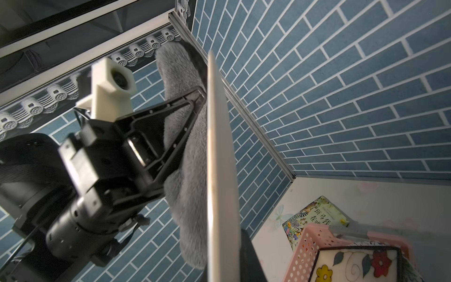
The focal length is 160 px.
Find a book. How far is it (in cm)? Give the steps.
Pixel: (321, 213)
Endpoints: (285, 233), (338, 209)
Apparent size = √((338 - 285)² + (233 - 209)²) = 58 px
True size ≈ 19.3 cm
Distance from the camera = focal length × true size / apparent size = 160 × 19.3 / 58 = 53.2 cm
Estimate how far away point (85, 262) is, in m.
0.146
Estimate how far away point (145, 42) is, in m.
0.660
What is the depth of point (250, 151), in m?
0.802
